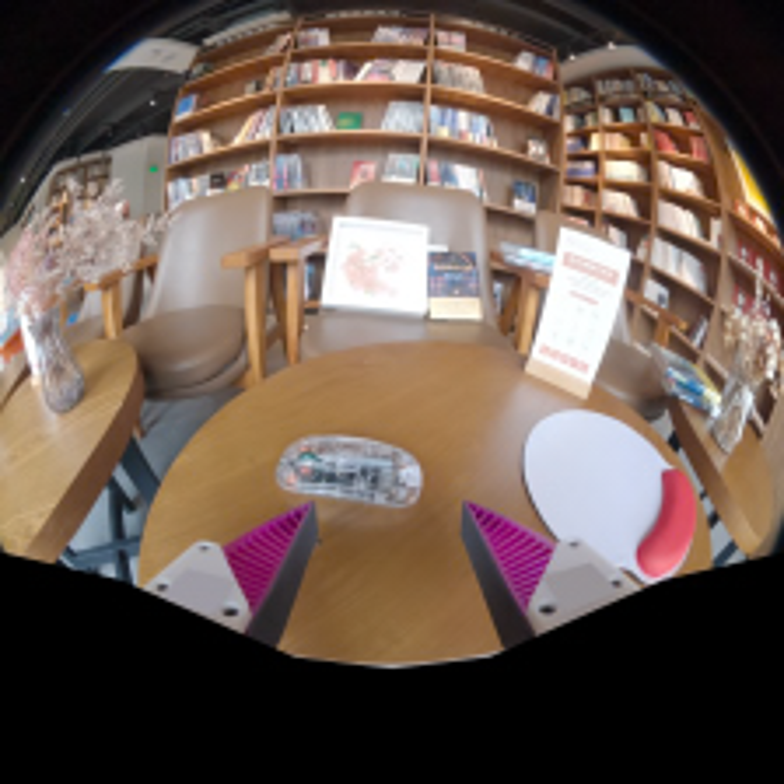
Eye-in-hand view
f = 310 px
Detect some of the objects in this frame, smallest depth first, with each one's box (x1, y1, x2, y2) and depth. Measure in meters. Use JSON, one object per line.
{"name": "transparent computer mouse", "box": [276, 434, 424, 508], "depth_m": 0.240}
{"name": "white sign stand", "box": [525, 228, 630, 399], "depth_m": 0.320}
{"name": "brown leather chair", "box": [536, 210, 665, 420], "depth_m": 0.712}
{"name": "brown leather chair", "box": [122, 186, 284, 399], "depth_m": 0.718}
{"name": "white framed picture", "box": [322, 217, 430, 318], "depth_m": 0.843}
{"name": "dark book", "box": [427, 252, 483, 322], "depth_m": 0.847}
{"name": "brown leather chair", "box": [301, 182, 511, 360], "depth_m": 0.869}
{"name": "dark book", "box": [511, 182, 536, 217], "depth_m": 1.553}

